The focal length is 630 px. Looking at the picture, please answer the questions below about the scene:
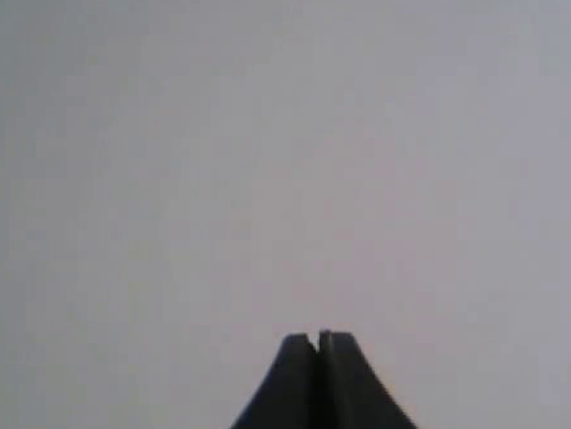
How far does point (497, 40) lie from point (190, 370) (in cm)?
35.9

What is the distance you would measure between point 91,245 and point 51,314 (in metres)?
0.067

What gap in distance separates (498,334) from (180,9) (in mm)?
360

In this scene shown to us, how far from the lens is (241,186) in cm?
50.6

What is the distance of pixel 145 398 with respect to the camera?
0.535m

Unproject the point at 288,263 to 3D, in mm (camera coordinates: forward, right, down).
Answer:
(512, 2, 40)

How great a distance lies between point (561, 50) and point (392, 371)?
0.285 meters

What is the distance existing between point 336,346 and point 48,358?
483 millimetres

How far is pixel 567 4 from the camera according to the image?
47.2cm

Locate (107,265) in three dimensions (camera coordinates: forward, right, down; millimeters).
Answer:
(521, -145, 41)

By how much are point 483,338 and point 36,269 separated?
0.368 m

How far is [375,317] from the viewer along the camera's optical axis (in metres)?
0.513

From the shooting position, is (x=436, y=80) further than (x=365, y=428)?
Yes

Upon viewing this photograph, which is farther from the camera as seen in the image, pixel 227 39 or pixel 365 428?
pixel 227 39

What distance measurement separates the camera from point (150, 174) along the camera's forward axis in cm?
50.9

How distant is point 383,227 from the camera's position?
1.650ft

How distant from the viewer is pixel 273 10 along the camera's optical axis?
1.598ft

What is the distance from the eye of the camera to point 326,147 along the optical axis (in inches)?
19.58

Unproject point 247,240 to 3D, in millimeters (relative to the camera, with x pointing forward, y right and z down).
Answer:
(511, -31, 21)

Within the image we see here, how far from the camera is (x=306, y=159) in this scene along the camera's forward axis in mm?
500

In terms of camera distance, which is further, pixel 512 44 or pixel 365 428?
pixel 512 44
